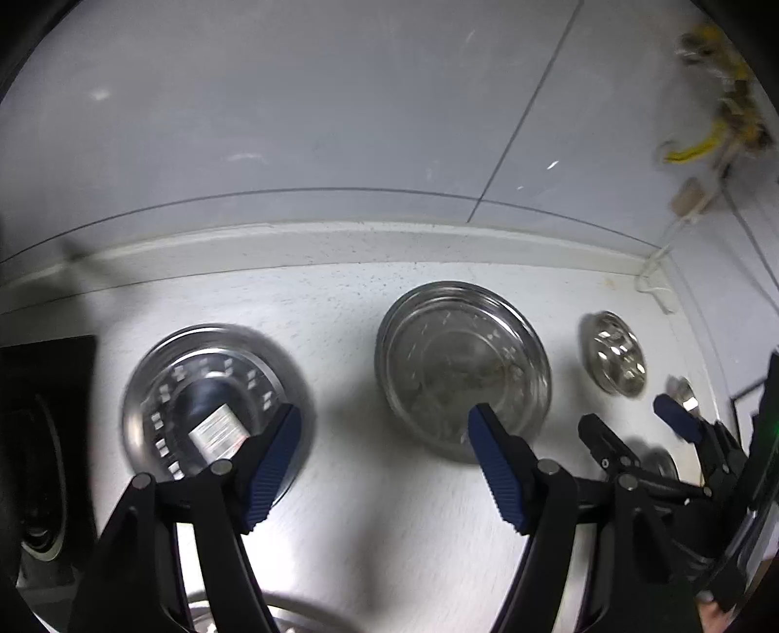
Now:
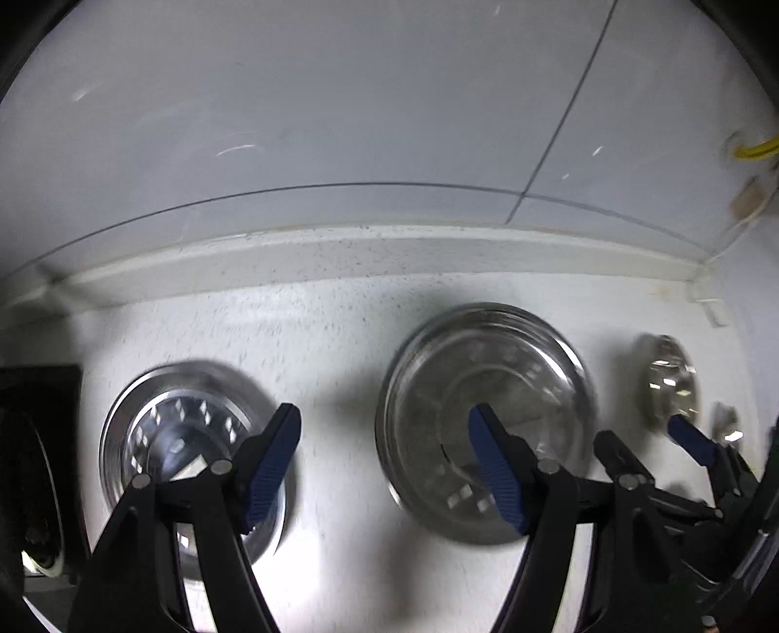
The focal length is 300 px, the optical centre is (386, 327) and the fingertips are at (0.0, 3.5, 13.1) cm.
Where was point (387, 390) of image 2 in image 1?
[379, 346]
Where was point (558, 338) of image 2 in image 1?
[511, 309]
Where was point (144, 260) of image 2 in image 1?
[170, 241]
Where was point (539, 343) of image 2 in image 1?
[496, 314]
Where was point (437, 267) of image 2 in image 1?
[413, 256]
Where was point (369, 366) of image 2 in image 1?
[364, 328]
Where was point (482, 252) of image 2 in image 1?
[449, 245]
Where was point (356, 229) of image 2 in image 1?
[354, 223]
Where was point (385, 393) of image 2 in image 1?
[378, 349]
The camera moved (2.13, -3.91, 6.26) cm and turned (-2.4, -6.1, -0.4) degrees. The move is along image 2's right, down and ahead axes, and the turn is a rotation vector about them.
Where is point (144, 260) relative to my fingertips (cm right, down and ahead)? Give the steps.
Same point in image 1: (170, 241)
Lens distortion: too large to triangulate
Depth ≈ 18.2 cm
Right of the camera ≈ -19.9 cm
Down from the camera ≈ -5.5 cm
Offset = (right, down, depth) - fingertips = (-19.9, -5.5, 18.2) - (0.0, 3.5, 13.1) = (-19.9, -9.0, 5.1) cm
Between the fingers? no
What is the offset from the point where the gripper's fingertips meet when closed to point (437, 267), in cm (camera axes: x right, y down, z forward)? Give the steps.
Same point in image 1: (413, 256)
Lens distortion: small
Corrected for the turn = (413, 256) rotated by (2.4, 6.1, 0.4) degrees = (447, 242)
Disparity in y = 242 - 267 = -25 px
Pixels from centre = 242 - 327 = -85 px
Depth = (focal length · move down - pixels from centre · move ahead) / disparity = (300 · (-3.91) - (-85) · 6.26) / (-25) = (-1173 - (-532.1)) / (-25) = -640.9 / (-25) = 25.6 cm
Right of the camera ≈ 4.5 cm
Down from the camera ≈ -5.3 cm
Offset = (right, down, depth) - fingertips = (4.5, -5.3, 25.6) - (0.0, 3.5, 13.1) = (4.5, -8.8, 12.5) cm
Between the fingers? no
